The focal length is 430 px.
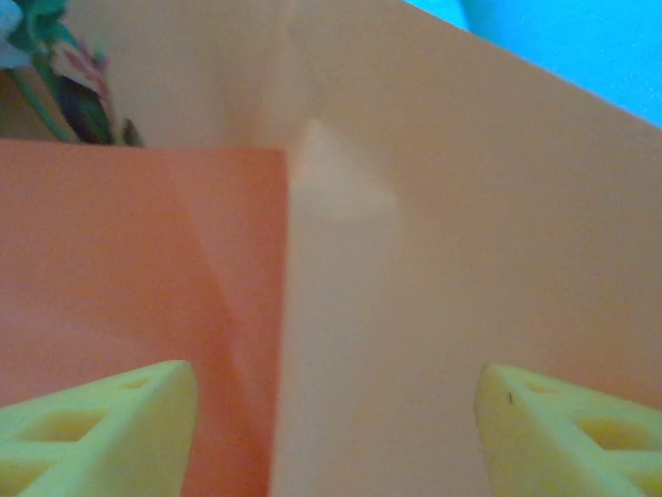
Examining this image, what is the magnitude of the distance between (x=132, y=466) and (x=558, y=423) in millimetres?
68

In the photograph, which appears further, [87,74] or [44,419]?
[87,74]

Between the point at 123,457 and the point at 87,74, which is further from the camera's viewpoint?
the point at 87,74

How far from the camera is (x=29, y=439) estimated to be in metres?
0.065

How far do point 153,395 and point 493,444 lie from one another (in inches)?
2.68

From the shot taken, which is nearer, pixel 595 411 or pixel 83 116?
pixel 595 411

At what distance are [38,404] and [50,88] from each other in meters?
0.196

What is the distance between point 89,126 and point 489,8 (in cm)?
51.4

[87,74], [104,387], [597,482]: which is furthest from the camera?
[87,74]

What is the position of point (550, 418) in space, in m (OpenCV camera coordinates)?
(0.035, 0.027, 0.068)

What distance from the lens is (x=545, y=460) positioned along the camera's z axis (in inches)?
2.63

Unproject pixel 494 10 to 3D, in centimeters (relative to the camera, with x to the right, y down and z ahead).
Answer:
(20.6, -29.8, 53.8)

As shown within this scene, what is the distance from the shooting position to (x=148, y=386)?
0.078 metres

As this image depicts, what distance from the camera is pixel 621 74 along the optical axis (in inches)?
17.87

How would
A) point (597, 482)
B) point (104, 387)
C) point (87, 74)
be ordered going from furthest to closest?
point (87, 74) → point (104, 387) → point (597, 482)

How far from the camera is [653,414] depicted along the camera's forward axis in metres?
0.069

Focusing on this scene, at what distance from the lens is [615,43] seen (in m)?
0.453

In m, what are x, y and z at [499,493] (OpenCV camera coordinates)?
(0.034, 0.049, 0.085)

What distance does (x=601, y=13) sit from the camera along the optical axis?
45.8cm

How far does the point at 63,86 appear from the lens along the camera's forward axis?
212mm

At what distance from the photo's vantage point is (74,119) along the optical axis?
221mm

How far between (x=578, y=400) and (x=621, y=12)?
1.732 ft
